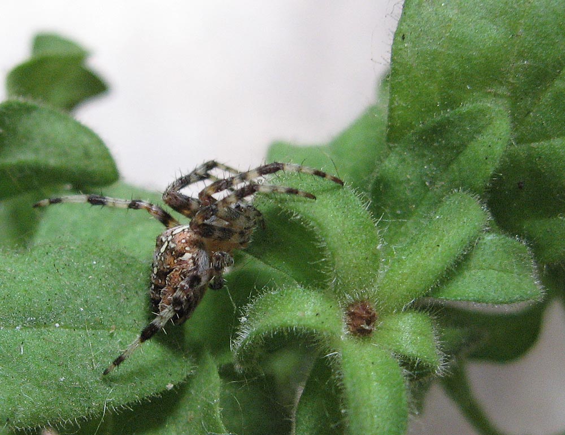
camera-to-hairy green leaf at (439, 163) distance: 0.058 m
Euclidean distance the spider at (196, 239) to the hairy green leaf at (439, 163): 0.020 m
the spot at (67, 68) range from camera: 0.080 m
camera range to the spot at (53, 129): 0.068 m
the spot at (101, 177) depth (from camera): 0.070 m
